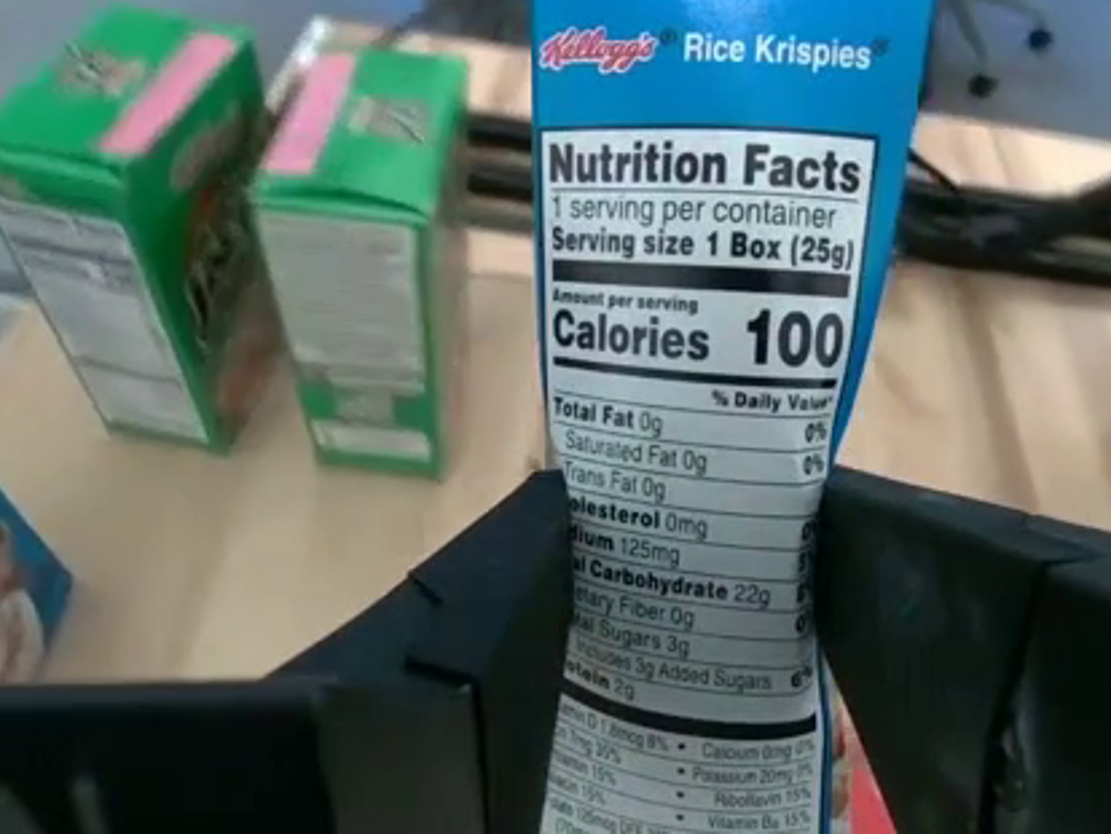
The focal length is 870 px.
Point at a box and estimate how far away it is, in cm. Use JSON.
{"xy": [108, 151], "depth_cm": 20.8}
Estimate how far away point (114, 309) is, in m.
0.240
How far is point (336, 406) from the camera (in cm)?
26.2
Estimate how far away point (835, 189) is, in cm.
8.9
